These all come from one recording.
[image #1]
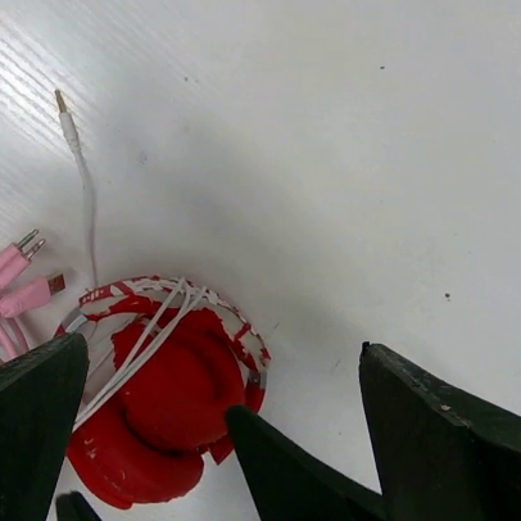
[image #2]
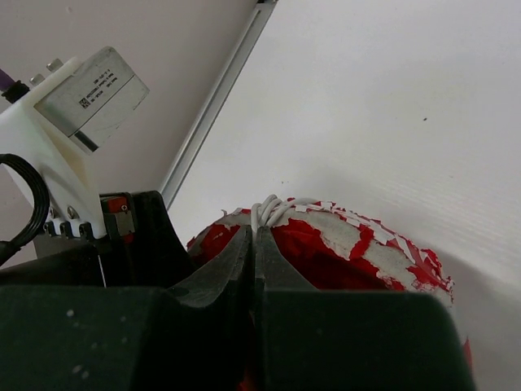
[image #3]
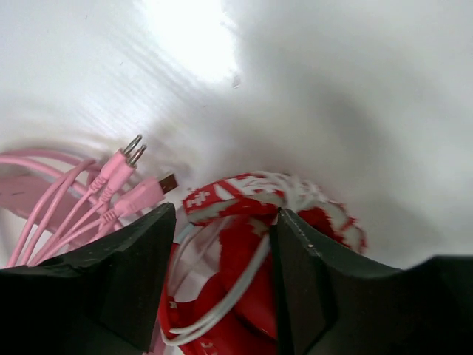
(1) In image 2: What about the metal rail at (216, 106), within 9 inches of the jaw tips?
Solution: No.
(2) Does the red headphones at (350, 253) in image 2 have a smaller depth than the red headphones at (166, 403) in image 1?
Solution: Yes.
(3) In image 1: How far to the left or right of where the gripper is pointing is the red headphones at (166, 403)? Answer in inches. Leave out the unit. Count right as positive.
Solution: -1.6
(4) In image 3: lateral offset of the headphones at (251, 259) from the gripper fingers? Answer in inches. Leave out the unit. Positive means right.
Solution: 0.6
